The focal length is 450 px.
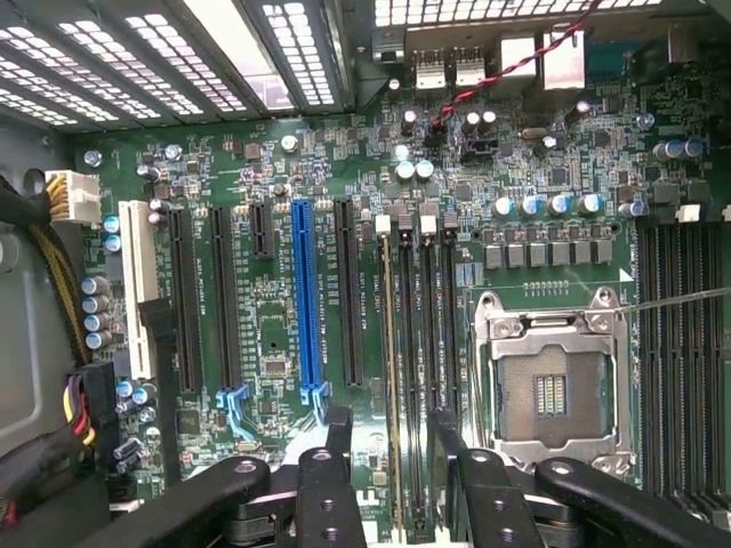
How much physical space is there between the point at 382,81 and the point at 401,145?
3.1 cm

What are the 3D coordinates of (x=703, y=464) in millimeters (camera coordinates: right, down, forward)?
(163, 89, 214)

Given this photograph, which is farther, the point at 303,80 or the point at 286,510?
the point at 303,80

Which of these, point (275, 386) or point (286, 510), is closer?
point (286, 510)

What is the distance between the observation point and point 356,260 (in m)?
0.216

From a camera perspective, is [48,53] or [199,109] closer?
[48,53]

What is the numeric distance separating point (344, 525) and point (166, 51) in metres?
0.149

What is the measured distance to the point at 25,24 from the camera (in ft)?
0.413

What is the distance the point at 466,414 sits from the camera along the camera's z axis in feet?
0.717

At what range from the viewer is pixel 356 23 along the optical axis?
172 mm

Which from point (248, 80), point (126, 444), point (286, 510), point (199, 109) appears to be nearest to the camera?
point (286, 510)

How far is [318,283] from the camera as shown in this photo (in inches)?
8.69

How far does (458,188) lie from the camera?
0.703 ft

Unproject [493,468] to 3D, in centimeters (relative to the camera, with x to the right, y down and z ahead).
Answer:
(2.9, 4.2, 10.0)

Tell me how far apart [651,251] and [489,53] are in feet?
0.389

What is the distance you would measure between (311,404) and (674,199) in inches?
7.77

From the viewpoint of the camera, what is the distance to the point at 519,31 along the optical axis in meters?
0.182

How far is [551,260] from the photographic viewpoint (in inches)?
8.31

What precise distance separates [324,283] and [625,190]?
0.489 feet

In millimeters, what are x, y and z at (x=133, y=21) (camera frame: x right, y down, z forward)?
(-66, -74, 127)

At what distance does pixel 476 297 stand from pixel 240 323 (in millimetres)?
117

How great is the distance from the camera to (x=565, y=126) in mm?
212

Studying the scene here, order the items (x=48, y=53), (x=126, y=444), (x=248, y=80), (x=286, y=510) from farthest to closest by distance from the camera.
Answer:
(x=126, y=444) → (x=248, y=80) → (x=48, y=53) → (x=286, y=510)
